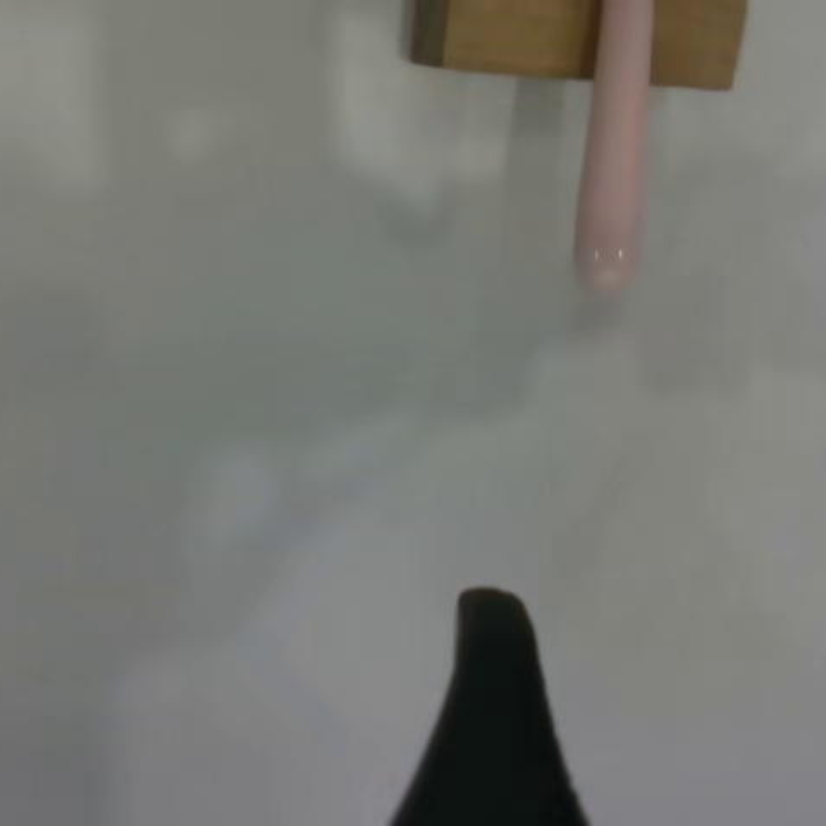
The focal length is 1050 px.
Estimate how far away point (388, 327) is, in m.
0.258
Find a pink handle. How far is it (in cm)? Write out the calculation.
Pixel: (611, 198)
Opposite edges: (587, 142), (643, 147)
Apparent size = √((643 − 587)² + (147 − 142)²) = 56 px
Physical size ≈ 1.1 cm
Depth = focal length × physical size / apparent size = 1050 × 1.1 / 56 = 20.6 cm
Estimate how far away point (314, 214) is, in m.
0.246
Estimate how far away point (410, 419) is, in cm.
26.6
